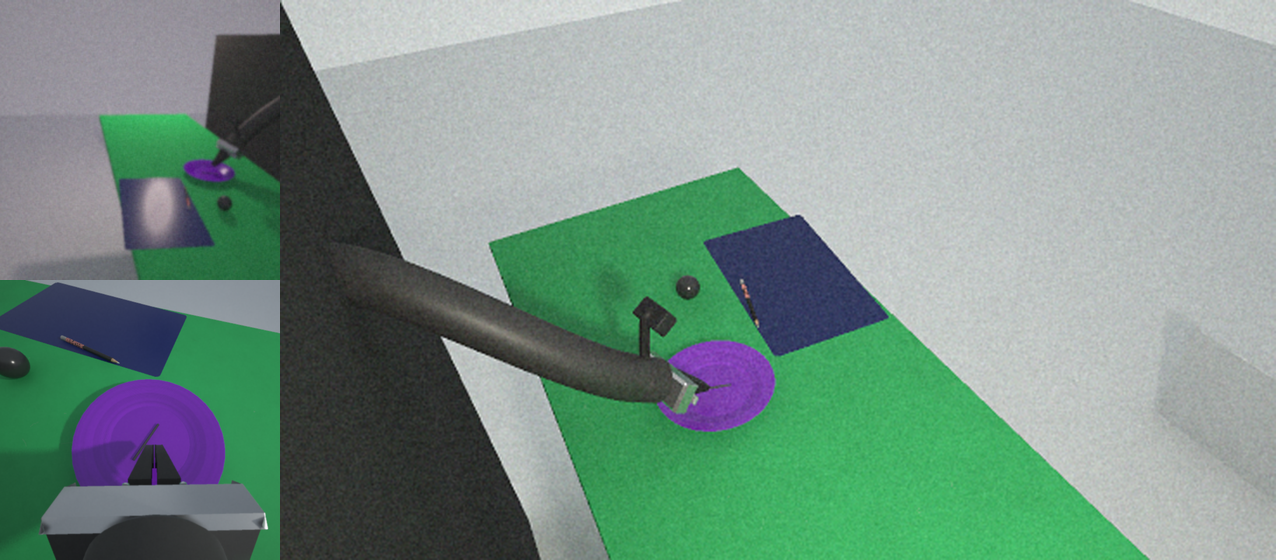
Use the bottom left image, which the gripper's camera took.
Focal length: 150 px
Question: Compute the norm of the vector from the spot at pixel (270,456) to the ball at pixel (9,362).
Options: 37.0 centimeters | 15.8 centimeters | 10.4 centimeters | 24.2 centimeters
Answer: 37.0 centimeters

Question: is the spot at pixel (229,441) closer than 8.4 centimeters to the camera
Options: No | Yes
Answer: No

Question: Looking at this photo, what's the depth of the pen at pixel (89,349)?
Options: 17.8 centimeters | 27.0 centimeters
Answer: 27.0 centimeters

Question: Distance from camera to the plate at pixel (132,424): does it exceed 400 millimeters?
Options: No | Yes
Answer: No

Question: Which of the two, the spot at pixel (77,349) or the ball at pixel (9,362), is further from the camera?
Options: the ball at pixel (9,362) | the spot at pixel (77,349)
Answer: the spot at pixel (77,349)

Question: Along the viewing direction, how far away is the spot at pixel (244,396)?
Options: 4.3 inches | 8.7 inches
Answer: 8.7 inches

